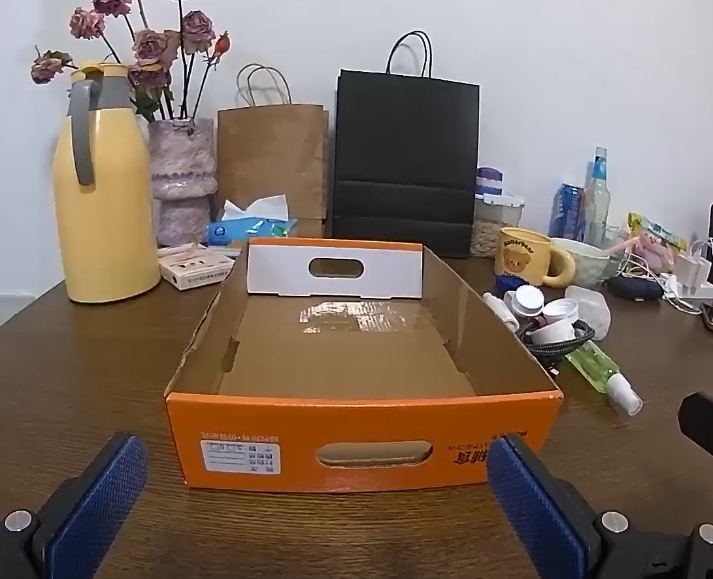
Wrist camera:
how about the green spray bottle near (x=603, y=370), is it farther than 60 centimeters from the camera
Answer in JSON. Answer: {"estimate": false}
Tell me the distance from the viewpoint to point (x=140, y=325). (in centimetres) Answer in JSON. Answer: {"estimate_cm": 40}
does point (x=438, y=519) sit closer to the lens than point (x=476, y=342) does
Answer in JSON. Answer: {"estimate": true}
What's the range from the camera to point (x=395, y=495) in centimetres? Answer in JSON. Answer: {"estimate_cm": 22}
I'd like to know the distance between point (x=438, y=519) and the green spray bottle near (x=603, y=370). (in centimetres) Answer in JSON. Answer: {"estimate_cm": 24}
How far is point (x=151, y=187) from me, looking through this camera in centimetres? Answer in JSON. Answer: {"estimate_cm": 48}
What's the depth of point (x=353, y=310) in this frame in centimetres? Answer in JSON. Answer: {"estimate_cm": 47}
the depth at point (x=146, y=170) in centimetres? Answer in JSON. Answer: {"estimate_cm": 46}
